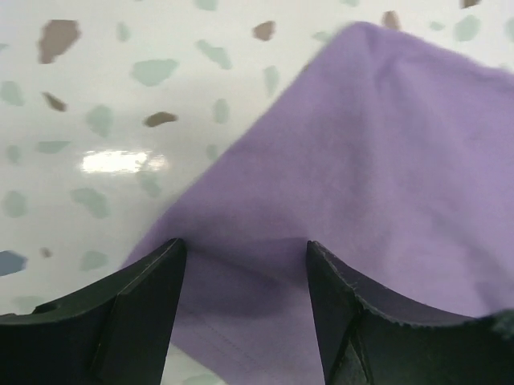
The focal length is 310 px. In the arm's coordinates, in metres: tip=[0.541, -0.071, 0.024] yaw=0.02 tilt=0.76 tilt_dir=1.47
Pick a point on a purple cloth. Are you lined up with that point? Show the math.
Purple cloth: at (381, 160)
Spot straight below the gripper: (244, 244)
Gap right in the picture ≈ 0.072 m
Gap up in the picture ≈ 0.042 m
Picture right, in the arm's axes = (cos(yaw), sin(yaw)) = (cos(0.02), sin(0.02)) = (1.000, 0.020)
Picture up, in the arm's axes = (-sin(yaw), cos(yaw)) = (-0.020, 1.000)
Move = gap right × picture right + gap up × picture up = 0.072 × (1.000, 0.020) + 0.042 × (-0.020, 1.000) = (0.071, 0.043) m
Goal = tip + move = (0.541, -0.071) + (0.071, 0.043) = (0.612, -0.028) m
Length of the move = √(0.071² + 0.043²) = 0.083 m
Lined up (within 0.02 m)? 0.083 ≥ 0.02, so no
